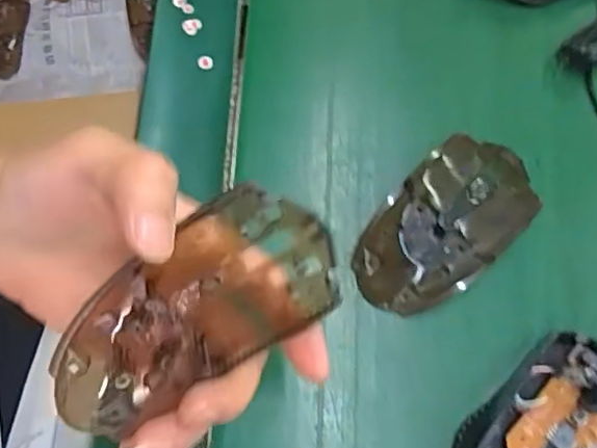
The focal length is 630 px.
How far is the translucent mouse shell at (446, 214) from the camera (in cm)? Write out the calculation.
Endpoints: (515, 153), (367, 302)
Actual span ≈ 10.8 cm
Apparent span = √((515 − 367)² + (302 − 153)²) = 210 px
Distance from the camera = focal length × actual span ÷ apparent span = 630 × 10.8 ÷ 210 = 32.4 cm
